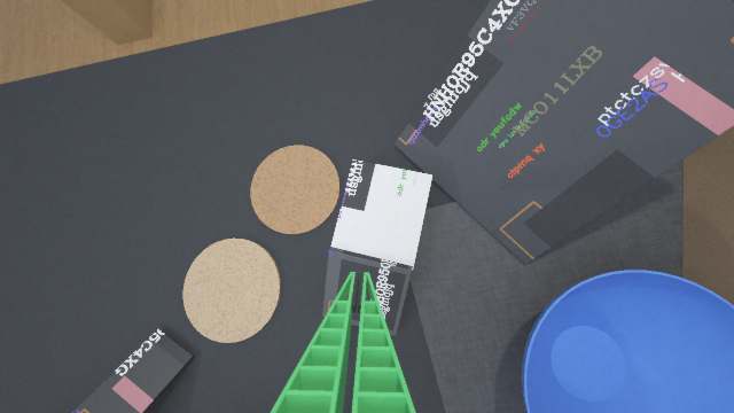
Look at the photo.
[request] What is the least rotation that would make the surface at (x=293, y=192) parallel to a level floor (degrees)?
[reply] Approximately 0°
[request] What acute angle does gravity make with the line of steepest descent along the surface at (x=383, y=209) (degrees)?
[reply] Approximately 90°
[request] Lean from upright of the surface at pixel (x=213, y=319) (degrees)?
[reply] Approximately 90°
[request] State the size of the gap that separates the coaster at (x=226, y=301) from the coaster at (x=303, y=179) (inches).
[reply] Approximately 0.8 inches
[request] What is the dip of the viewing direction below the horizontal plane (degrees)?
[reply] Approximately 78°
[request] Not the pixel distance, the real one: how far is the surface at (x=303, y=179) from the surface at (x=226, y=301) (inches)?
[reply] Approximately 5.5 inches
